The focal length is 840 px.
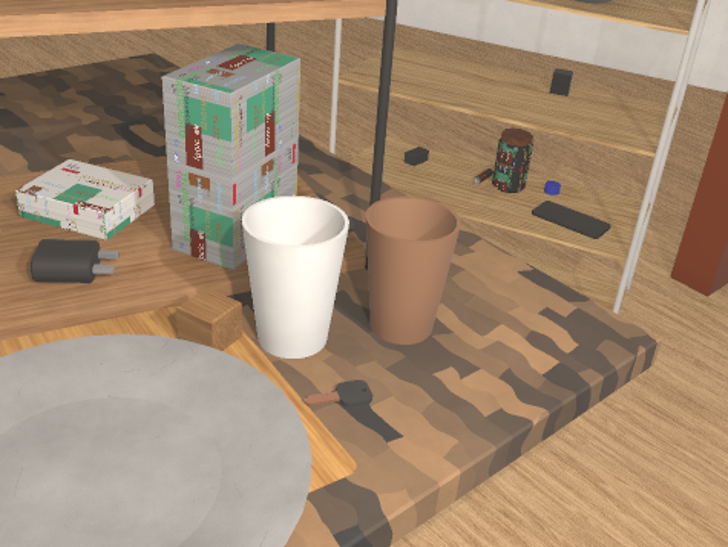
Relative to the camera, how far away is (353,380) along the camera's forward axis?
1.992 feet

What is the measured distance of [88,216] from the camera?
2.369 ft

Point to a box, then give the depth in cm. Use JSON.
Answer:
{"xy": [229, 146], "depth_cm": 64.3}

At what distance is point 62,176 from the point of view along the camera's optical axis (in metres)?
0.763

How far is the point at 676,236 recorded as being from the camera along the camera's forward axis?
2.231 meters

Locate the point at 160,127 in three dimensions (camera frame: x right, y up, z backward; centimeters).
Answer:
(-23.1, 16.5, -96.8)

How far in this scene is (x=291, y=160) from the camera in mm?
739

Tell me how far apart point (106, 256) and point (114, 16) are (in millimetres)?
212

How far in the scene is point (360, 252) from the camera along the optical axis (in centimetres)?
74.2

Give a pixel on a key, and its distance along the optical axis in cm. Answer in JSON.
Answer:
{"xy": [344, 394], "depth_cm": 59.4}

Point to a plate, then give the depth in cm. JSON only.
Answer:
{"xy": [74, 501], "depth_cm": 49.7}

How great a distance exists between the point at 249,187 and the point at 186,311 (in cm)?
12.4

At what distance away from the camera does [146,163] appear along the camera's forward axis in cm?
86.0

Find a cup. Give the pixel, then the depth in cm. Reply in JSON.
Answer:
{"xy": [293, 271], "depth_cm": 57.8}

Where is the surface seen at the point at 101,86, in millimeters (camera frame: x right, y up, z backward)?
(-325, 232, -1061)

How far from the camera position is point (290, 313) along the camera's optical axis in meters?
0.602
